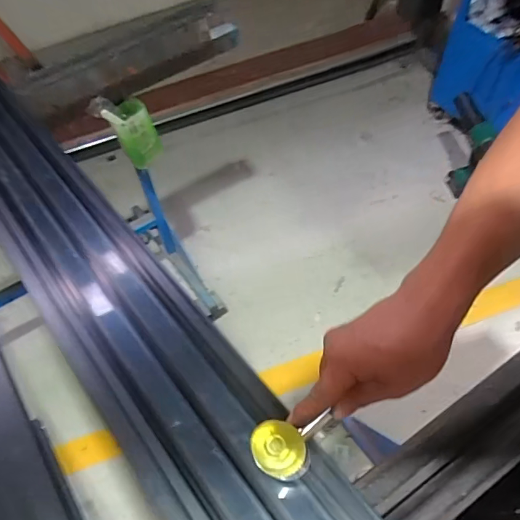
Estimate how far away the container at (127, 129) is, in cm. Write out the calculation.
Edges: (104, 109), (142, 169)
Physical size: about 18.1 cm
Size in pixels = sqrt((142 - 104)^2 + (169 - 109)^2) = 71 px
Focal length: about 420 px
Depth = focal length * physical size / size in pixels = 420 * 18.1 / 71 = 107.1 cm
